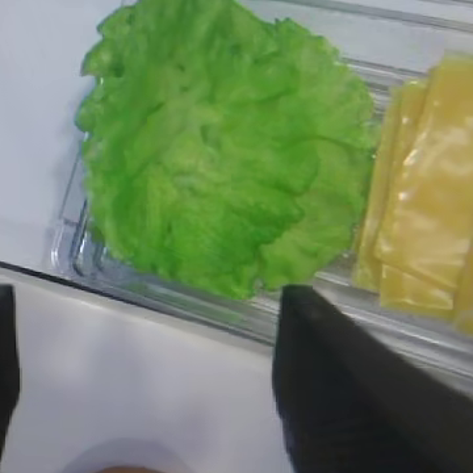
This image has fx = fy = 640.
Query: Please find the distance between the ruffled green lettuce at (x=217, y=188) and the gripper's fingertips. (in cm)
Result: 13.7 cm
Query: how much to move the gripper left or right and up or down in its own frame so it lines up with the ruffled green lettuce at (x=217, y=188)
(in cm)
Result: 2.9 cm right, then 2.0 cm down
